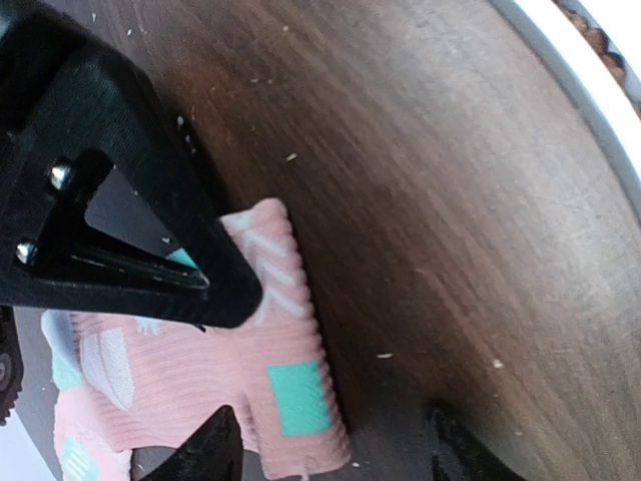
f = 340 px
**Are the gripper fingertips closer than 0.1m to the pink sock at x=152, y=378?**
Yep

